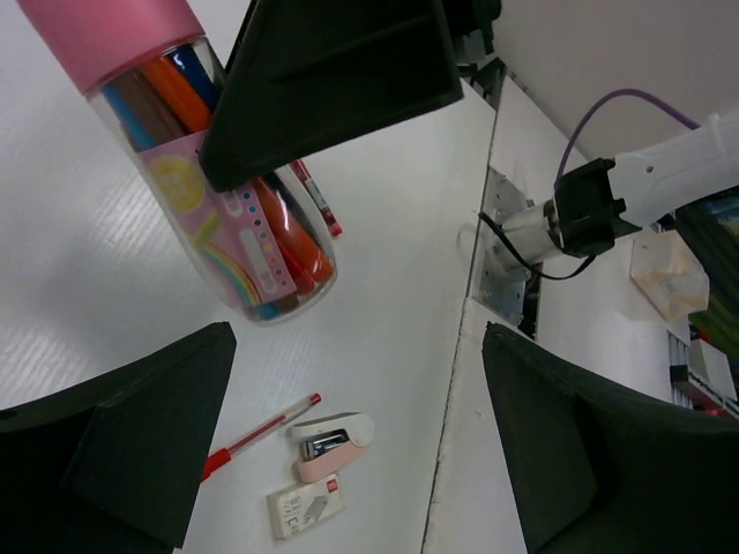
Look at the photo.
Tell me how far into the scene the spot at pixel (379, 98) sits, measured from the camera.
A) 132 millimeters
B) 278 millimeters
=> A
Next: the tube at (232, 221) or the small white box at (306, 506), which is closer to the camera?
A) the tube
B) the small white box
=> A
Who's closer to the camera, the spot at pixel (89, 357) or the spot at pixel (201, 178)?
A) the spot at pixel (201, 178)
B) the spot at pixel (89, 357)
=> A
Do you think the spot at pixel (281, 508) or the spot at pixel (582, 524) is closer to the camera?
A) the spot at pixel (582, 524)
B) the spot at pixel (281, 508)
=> A
